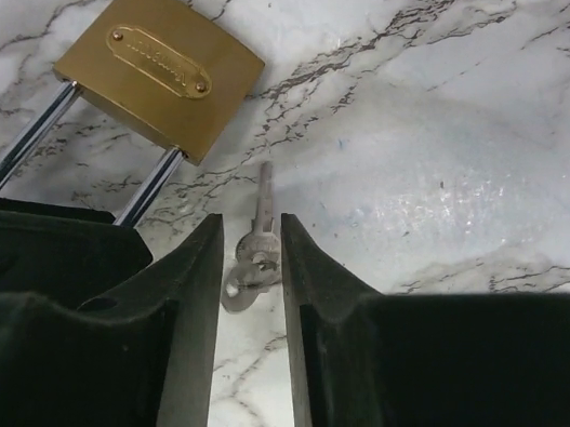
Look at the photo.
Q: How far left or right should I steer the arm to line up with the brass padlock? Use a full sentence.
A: For the fingers to line up with the brass padlock, the hand should shift 3.4 cm to the left.
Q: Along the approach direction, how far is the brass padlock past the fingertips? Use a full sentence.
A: Moving straight along its axis, the tool tip reaches the level of the brass padlock after 4.2 cm.
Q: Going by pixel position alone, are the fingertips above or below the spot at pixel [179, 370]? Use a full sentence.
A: The fingertips appear above the spot at pixel [179, 370] in the picture.
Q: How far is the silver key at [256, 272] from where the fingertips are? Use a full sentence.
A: Right now, the silver key at [256, 272] is 3.8 cm from the gripper tips.
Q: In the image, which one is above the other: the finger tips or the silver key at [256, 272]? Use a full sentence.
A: In the image, the finger tips are above the silver key at [256, 272].
